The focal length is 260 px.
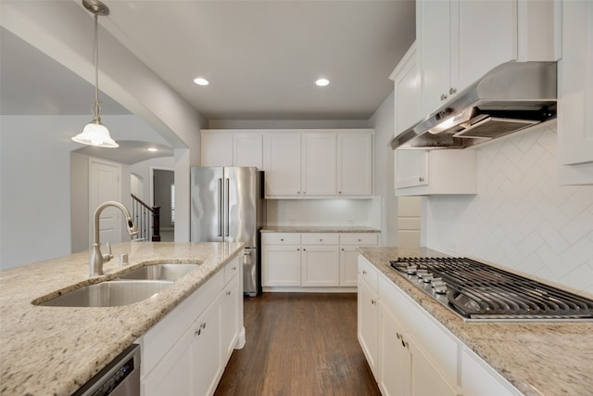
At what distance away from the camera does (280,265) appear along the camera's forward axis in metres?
3.63

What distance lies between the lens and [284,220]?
13.8 feet

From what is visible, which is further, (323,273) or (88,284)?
(323,273)

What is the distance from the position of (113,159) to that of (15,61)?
8.47 feet

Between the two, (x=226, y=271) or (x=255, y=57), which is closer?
(x=226, y=271)

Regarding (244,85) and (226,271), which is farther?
(244,85)

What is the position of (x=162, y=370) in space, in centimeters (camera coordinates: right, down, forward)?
(-51, 66, 101)

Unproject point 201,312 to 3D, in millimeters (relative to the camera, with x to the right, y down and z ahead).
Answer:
(-510, 612, 1408)

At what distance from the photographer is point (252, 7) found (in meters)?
1.78

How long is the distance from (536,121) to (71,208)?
16.6 feet

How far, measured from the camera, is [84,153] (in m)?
4.02

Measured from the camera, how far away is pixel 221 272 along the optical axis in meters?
1.79

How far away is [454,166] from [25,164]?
5271 millimetres

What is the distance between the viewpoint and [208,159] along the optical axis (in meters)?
3.90

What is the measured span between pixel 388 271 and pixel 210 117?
361 cm

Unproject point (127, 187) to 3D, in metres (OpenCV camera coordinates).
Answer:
(-3.41, -0.21, 5.29)

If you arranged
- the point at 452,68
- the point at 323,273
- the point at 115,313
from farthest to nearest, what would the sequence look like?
the point at 323,273
the point at 452,68
the point at 115,313

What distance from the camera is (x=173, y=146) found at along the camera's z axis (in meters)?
3.46

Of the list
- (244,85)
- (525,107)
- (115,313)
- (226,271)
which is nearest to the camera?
(115,313)

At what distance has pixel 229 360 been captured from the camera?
212 centimetres

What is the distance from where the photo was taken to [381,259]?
1772mm

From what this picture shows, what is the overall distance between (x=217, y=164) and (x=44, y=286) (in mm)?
2846

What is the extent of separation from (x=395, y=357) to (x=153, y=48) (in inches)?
112
